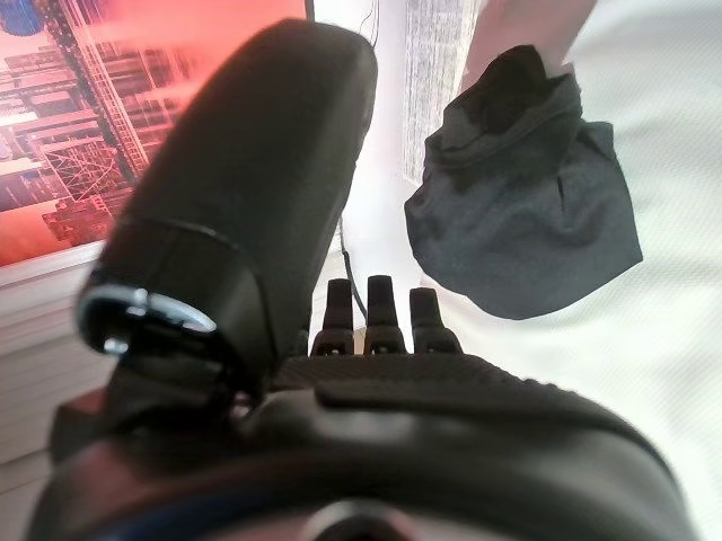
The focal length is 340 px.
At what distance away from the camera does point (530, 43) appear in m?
0.382

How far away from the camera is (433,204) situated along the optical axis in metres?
0.399

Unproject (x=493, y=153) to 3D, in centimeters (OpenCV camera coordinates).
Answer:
(16.1, -11.5, 34.5)

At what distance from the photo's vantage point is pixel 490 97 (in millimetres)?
367

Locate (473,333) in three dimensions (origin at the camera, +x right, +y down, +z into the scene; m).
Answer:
(0.236, 0.111, 0.578)

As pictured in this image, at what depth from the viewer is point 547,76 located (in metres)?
0.358

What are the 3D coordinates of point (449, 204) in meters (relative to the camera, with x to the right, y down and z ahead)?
(0.128, -0.070, 0.378)

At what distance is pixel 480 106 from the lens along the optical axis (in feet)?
1.214

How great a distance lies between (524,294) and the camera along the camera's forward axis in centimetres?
37.3

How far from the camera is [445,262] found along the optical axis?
0.406 meters

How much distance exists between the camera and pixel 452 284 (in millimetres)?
423

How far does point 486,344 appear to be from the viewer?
21.63 inches
